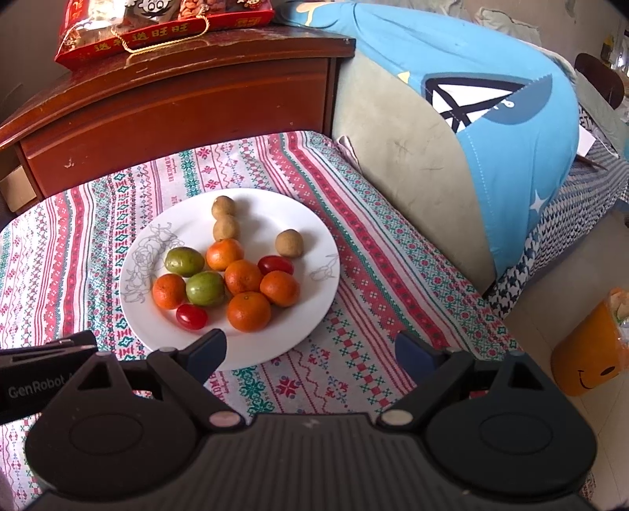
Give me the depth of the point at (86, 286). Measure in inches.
~9.3 in

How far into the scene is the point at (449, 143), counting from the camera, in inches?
~10.1 in

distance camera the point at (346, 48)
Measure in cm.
~31.7 cm

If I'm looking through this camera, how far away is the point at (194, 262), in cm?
~23.9 cm

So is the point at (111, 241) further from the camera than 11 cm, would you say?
yes

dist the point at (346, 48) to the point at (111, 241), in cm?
~38.5 cm

